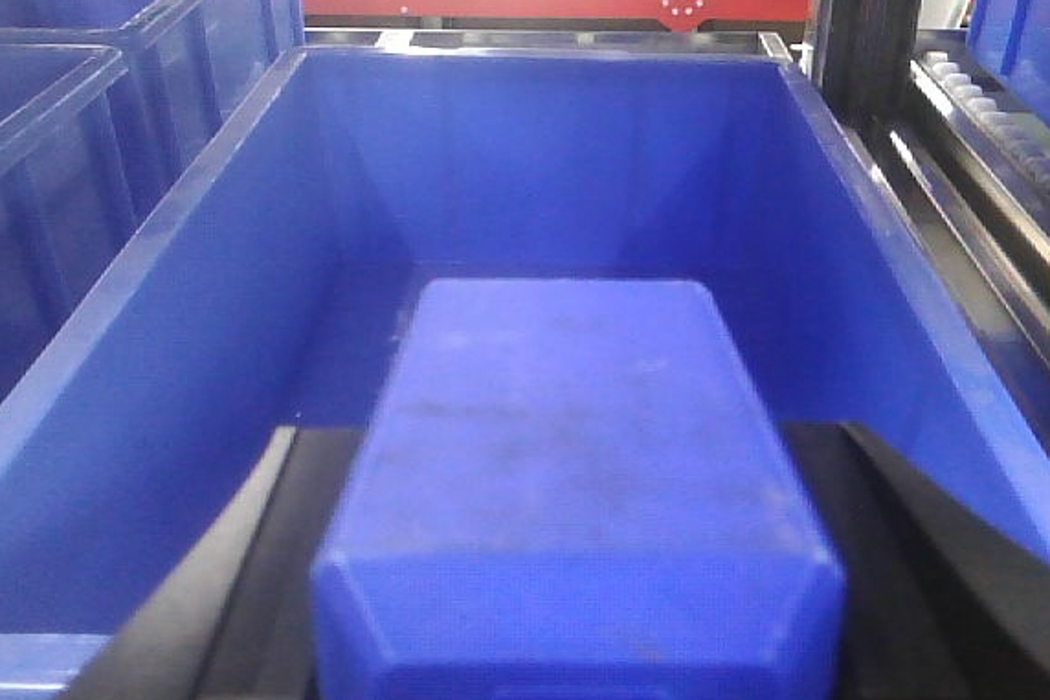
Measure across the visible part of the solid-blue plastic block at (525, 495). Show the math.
Real span ~ 3.9 cm
Opposite edges: (344, 495), (804, 495)
Span in the image = 804 - 344 = 460 px
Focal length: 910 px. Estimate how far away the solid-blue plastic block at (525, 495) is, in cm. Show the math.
Depth = focal length * real span / span in the image = 910 * 3.9 / 460 = 7.7 cm
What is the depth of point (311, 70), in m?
0.627
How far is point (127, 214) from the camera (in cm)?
64.2
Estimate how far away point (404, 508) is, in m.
0.074
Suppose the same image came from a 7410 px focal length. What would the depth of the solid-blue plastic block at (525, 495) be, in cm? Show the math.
Depth = focal length * real span / span in the image = 7410 * 3.9 / 460 = 62.8 cm
